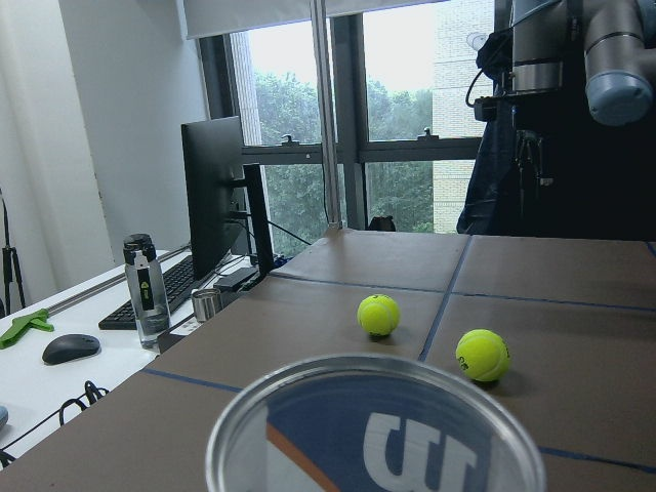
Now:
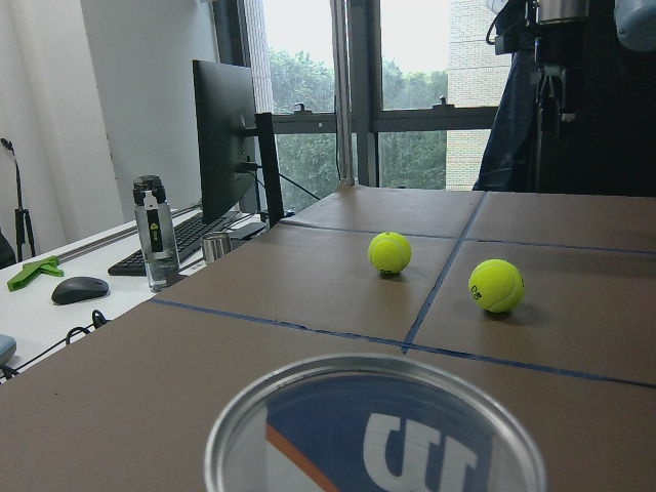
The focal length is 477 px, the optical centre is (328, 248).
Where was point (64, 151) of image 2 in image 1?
[52, 190]
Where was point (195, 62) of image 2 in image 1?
[183, 125]
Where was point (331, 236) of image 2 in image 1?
[321, 290]
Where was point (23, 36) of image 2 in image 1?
[10, 78]
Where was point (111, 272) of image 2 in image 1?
[102, 326]
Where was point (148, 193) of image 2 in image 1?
[138, 253]
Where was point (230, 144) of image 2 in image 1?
[219, 195]
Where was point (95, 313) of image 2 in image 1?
[88, 383]
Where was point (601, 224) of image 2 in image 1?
[583, 274]
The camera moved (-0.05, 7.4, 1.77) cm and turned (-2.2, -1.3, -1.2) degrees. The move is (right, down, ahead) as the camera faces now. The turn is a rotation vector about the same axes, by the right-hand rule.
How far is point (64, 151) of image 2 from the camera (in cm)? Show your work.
Same point in image 1: (52, 190)
Lens distortion: small
Corrected for the turn = (52, 190) rotated by (2.2, 1.3, 1.2) degrees = (66, 167)
Parallax in y = 167 - 151 = 16 px
Pixels from centre = 167 - 248 = -81 px
Depth = (focal length × move down - pixels from centre × move ahead) / parallax = (477 × 7.4 - (-81) × 1.77) / 16 = (3529.8 - (-143.37)) / 16 = 3673.17 / 16 = 229.6 cm
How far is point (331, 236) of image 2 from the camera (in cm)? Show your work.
Same point in image 1: (321, 290)
Lens distortion: small
Corrected for the turn = (321, 290) rotated by (2.2, 1.3, 1.2) degrees = (331, 272)
Parallax in y = 272 - 236 = 36 px
Pixels from centre = 272 - 248 = 24 px
Depth = (focal length × move down - pixels from centre × move ahead) / parallax = (477 × 7.4 - 24 × 1.77) / 36 = (3529.8 - 42.48) / 36 = 3487.32 / 36 = 96.9 cm
